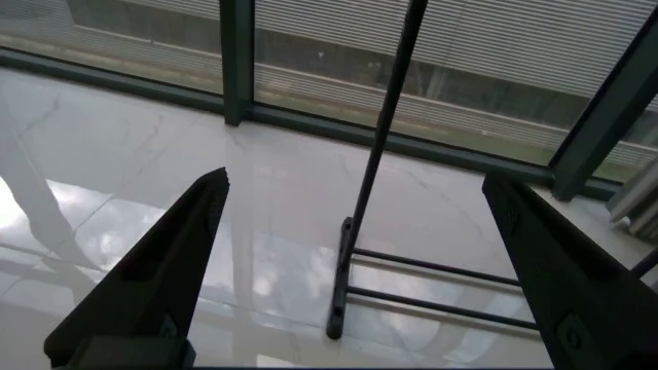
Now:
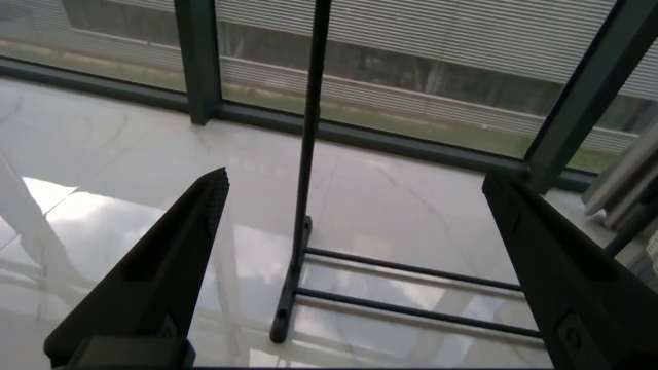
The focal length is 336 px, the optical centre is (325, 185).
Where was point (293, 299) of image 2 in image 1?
[345, 297]
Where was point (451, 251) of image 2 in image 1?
[487, 254]
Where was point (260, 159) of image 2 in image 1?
[295, 161]
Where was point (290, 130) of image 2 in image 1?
[319, 132]
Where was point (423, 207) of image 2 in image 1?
[455, 211]
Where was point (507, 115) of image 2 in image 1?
[533, 124]
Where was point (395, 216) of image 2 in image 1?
[430, 219]
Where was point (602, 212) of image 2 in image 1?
[626, 219]
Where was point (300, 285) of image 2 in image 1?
[350, 283]
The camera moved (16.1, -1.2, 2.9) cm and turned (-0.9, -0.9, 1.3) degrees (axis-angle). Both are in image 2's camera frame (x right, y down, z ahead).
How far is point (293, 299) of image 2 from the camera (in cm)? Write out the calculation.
In image 1: (345, 297)
Lens distortion: small
Corrected for the turn = (345, 297) rotated by (0.9, 0.9, -1.3) degrees = (353, 291)
Parallax in x = 353 - 293 = 60 px
Pixels from centre = 353 - 325 = 28 px
Depth = (focal length · move right - pixels from centre · move ahead) / parallax = (336 · 16.1 - 28 · 2.9) / 60 = (5409.6 - 81.2) / 60 = 5328.4 / 60 = 88.8 cm
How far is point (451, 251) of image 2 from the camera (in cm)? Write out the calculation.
In image 1: (487, 254)
Lens distortion: small
Corrected for the turn = (487, 254) rotated by (0.9, 0.9, -1.3) degrees = (495, 245)
Parallax in x = 495 - 451 = 44 px
Pixels from centre = 495 - 325 = 170 px
Depth = (focal length · move right - pixels from centre · move ahead) / parallax = (336 · 16.1 - 170 · 2.9) / 44 = (5409.6 - 493) / 44 = 4916.6 / 44 = 111.7 cm
